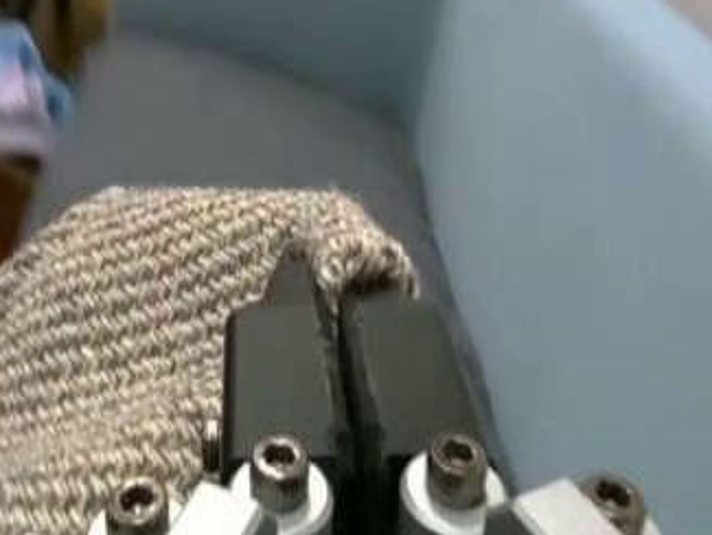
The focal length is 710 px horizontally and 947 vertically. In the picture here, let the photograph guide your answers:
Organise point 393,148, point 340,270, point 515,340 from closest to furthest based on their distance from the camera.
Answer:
point 340,270
point 515,340
point 393,148

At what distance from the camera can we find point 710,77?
776 mm

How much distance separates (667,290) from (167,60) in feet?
2.869

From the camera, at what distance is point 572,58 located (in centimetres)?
93.7

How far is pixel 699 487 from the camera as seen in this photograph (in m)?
0.625

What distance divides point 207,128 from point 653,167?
64.4cm

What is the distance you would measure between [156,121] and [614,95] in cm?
64.0

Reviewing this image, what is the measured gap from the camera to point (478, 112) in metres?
1.141

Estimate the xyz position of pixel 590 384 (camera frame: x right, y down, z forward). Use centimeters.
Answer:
(23.9, 9.2, 77.9)

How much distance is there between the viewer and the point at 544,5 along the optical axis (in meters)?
1.023

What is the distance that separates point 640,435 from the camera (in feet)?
2.285

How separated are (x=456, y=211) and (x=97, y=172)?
1.805 feet

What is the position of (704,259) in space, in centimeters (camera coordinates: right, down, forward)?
(30.4, -0.4, 67.8)

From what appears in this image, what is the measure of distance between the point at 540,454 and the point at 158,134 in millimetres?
630

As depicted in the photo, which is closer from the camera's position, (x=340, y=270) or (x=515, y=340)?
(x=340, y=270)

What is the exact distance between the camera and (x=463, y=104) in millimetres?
1198

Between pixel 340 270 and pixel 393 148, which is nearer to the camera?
pixel 340 270

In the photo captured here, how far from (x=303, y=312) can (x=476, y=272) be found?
0.954 metres

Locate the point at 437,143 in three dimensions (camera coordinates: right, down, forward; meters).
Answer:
(0.133, -0.159, 1.262)

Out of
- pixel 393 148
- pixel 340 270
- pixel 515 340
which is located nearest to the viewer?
pixel 340 270

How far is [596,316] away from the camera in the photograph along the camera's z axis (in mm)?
791

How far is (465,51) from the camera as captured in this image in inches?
48.23
